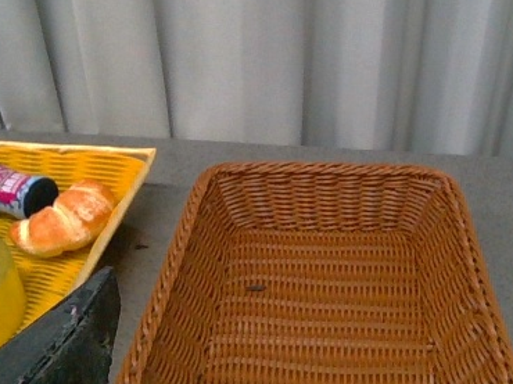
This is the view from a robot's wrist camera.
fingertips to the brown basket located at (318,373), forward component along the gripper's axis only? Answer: 18.9 centimetres.
